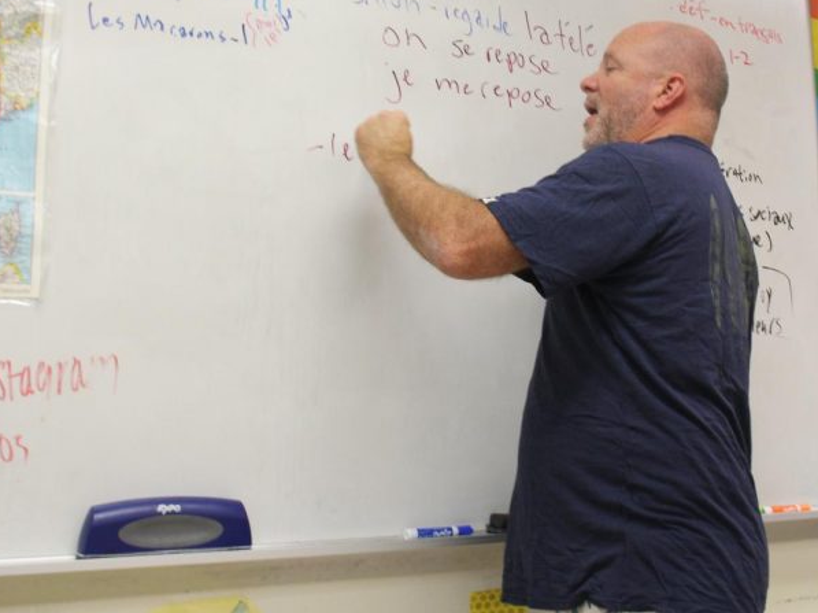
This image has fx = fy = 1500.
<question>How long is the navy blue t-shirt near (636, 388) please in m? Format: JSON</question>
<answer>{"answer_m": 0.76}</answer>
<question>At what distance from the camera does the navy blue t-shirt near (636, 388) appear in m? Format: JSON</question>
<answer>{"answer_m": 2.44}</answer>
